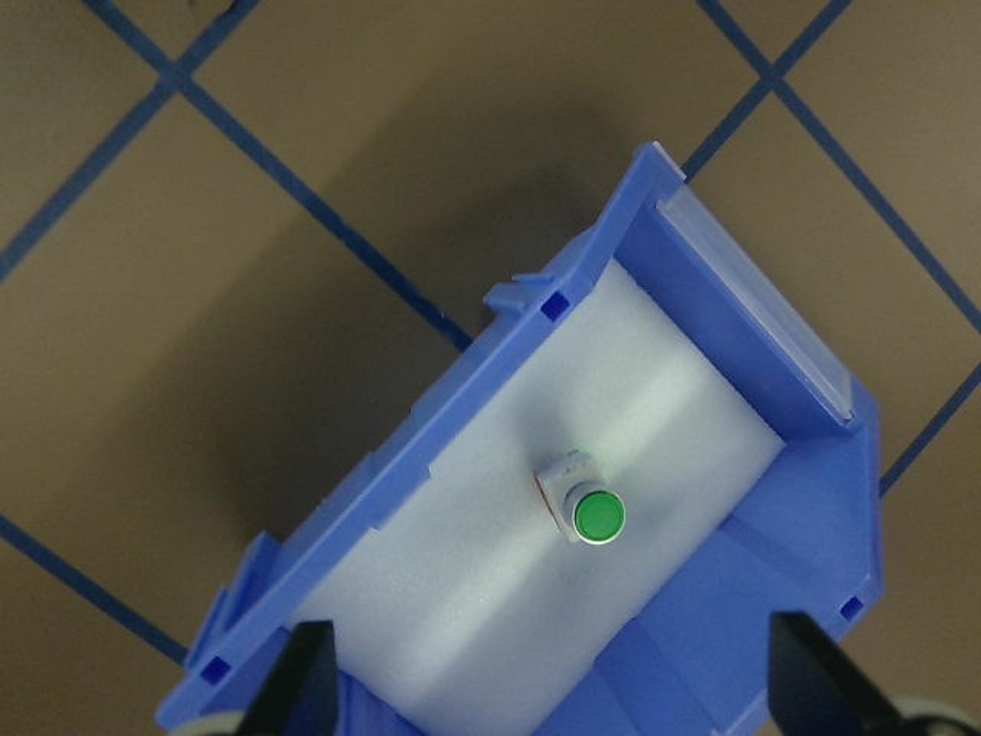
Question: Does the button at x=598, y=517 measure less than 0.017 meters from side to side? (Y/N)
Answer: N.

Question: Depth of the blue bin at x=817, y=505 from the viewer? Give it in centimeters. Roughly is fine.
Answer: 39 centimeters.

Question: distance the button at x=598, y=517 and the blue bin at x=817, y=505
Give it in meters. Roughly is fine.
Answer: 0.12 meters.

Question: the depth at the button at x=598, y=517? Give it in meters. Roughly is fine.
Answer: 0.38 meters.

